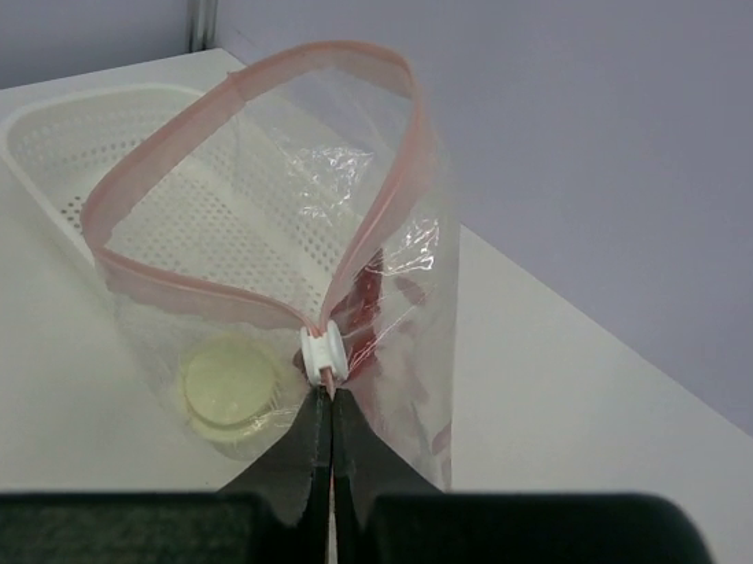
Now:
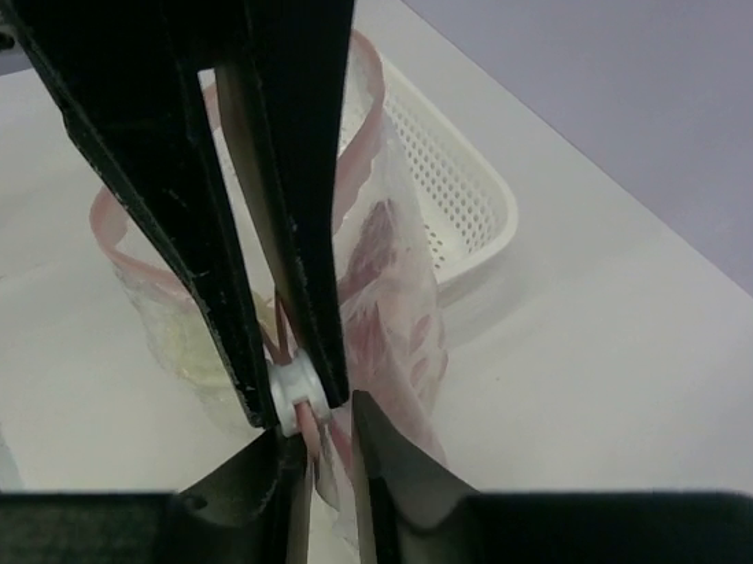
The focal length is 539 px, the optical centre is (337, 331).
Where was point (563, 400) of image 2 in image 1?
[459, 434]
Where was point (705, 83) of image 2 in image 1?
[526, 137]
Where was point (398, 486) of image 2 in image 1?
on the gripper
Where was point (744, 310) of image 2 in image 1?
[584, 329]
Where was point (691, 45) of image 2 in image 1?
[511, 106]
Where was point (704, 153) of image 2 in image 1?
[533, 196]
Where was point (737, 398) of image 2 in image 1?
[596, 407]
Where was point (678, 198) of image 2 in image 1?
[517, 236]
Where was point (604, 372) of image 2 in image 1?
[488, 401]
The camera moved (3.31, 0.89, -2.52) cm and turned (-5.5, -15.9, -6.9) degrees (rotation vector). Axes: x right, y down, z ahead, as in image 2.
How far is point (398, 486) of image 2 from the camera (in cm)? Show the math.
Match in image 1: it moves with the camera, so can't triangulate
Depth ≈ 8.1 cm
